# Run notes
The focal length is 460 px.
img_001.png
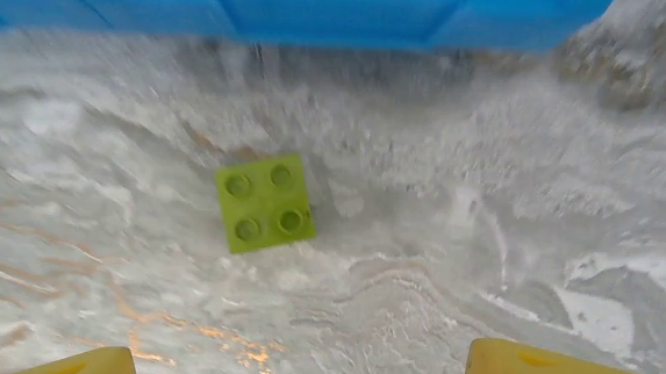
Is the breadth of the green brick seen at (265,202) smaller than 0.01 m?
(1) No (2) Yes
1
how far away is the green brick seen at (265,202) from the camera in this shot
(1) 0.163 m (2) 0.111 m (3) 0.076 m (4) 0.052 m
1
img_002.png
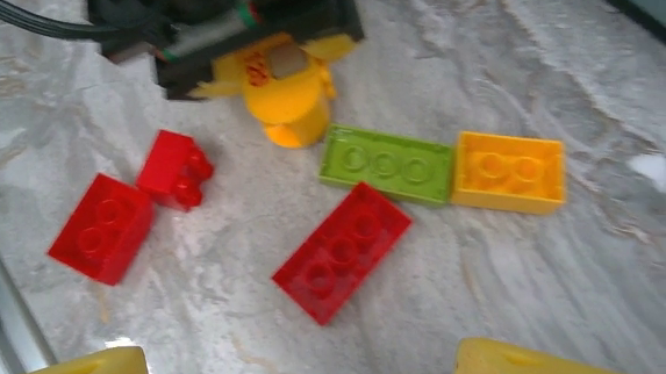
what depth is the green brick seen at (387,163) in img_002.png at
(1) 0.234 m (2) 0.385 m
1
